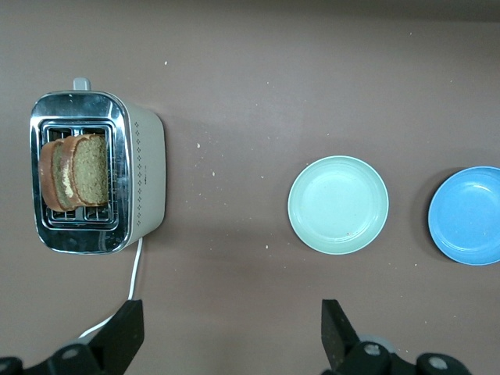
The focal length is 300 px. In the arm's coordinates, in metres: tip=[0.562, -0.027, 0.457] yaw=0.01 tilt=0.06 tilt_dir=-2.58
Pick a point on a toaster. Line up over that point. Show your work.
Toaster: pixel (103, 230)
Where the gripper would land: (260, 193)
Offset right in the picture ≈ -0.233 m
Offset up in the picture ≈ -0.030 m
Picture right, in the arm's axes = (cos(yaw), sin(yaw)) = (cos(0.01), sin(0.01)) = (1.000, 0.010)
Picture up, in the arm's axes = (-sin(yaw), cos(yaw)) = (-0.010, 1.000)
Move = offset right × picture right + offset up × picture up = -0.233 × (1.000, 0.010) + (-0.030) × (-0.010, 1.000) = (-0.233, -0.032) m
Target = tip + move = (0.562, -0.027) + (-0.233, -0.032) = (0.329, -0.059) m
Length of the move = √((-0.233)² + (-0.032)²) = 0.235 m
Already lined up (within 0.02 m)? 0.235 ≥ 0.02, so no
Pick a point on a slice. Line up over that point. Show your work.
Slice: pixel (56, 199)
Where the gripper would land: (260, 193)
Offset right in the picture ≈ -0.276 m
Offset up in the picture ≈ 0.023 m
Picture right, in the arm's axes = (cos(yaw), sin(yaw)) = (cos(0.01), sin(0.01)) = (1.000, 0.010)
Picture up, in the arm's axes = (-sin(yaw), cos(yaw)) = (-0.010, 1.000)
Move = offset right × picture right + offset up × picture up = -0.276 × (1.000, 0.010) + 0.023 × (-0.010, 1.000) = (-0.276, 0.020) m
Target = tip + move = (0.562, -0.027) + (-0.276, 0.020) = (0.286, -0.007) m
Length of the move = √((-0.276)² + 0.020²) = 0.277 m
Already lined up (within 0.02 m)? 0.277 ≥ 0.02, so no
